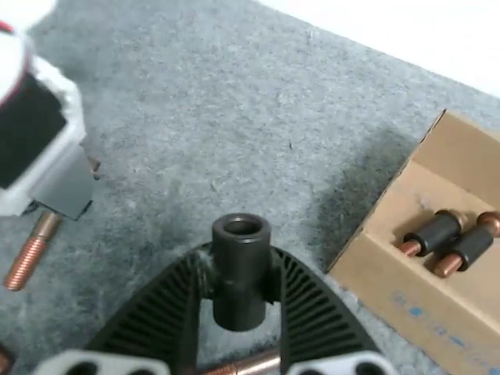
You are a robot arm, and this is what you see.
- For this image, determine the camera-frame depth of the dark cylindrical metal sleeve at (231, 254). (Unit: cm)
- around 9.8 cm
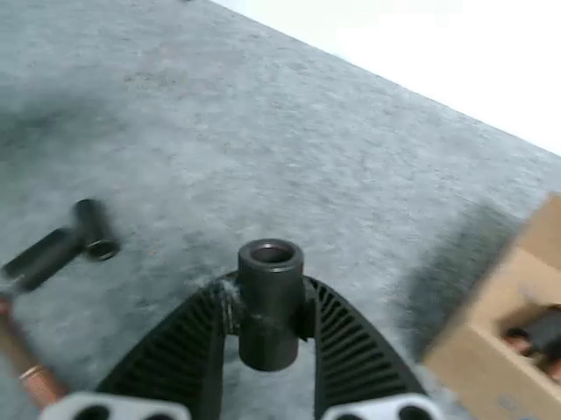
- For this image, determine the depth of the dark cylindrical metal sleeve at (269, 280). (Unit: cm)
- around 9.7 cm
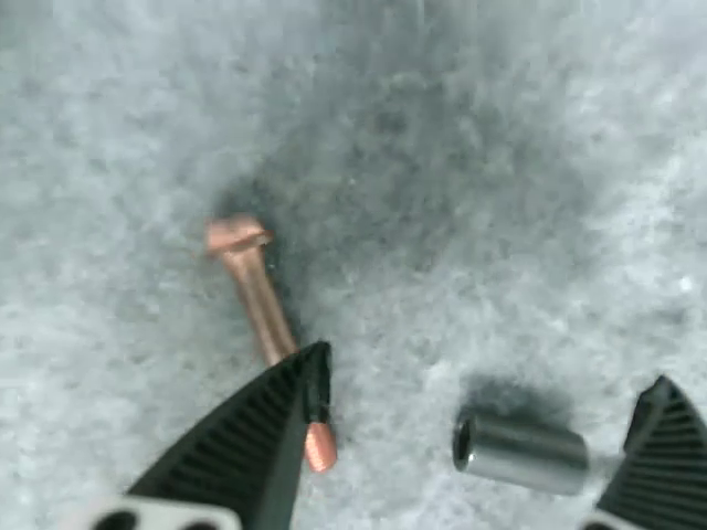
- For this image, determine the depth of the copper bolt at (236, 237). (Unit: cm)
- around 12.5 cm
